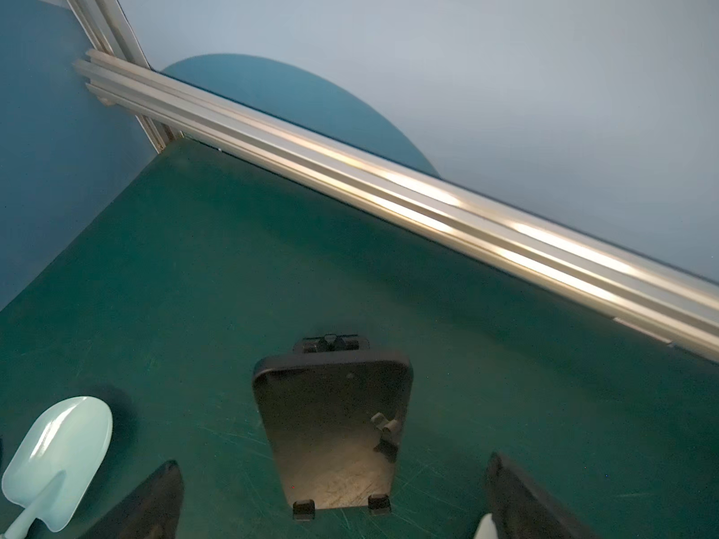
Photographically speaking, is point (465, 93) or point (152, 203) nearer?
point (465, 93)

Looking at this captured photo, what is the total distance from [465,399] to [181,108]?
0.369 meters

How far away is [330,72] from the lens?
0.274 meters

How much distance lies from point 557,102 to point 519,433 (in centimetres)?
23.1

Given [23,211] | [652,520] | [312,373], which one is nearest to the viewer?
[312,373]

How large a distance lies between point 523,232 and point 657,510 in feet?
0.719

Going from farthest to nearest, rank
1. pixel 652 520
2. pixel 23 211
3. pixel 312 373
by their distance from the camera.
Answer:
pixel 23 211 → pixel 652 520 → pixel 312 373

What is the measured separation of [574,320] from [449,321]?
0.393 ft

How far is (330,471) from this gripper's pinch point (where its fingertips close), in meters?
0.094

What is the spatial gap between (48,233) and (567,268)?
0.496 meters

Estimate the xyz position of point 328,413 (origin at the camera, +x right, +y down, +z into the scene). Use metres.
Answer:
(-0.015, 0.064, 0.137)

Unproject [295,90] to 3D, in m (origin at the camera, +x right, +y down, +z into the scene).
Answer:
(-0.063, -0.157, 0.297)

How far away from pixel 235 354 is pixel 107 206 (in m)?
0.249

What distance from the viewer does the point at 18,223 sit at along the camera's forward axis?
28.0cm

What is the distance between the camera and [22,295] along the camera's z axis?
28.0 cm

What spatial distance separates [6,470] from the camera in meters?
0.205

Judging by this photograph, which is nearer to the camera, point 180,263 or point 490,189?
point 490,189

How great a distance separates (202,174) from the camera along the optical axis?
371 mm

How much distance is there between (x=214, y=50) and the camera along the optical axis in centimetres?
30.3

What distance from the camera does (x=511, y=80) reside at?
223 millimetres

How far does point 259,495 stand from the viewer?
215mm

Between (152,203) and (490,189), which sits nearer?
(490,189)

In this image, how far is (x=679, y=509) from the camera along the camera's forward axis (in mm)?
237

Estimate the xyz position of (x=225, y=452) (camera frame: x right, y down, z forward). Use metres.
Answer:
(-0.110, 0.141, 0.227)

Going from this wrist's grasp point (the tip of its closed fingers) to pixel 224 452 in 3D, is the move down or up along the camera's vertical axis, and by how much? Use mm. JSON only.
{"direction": "down", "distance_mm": 81}

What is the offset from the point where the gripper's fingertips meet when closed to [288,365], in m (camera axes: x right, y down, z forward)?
(-0.020, -0.021, 0.033)

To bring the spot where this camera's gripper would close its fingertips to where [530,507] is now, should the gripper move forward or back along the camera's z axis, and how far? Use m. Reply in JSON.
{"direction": "back", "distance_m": 0.017}
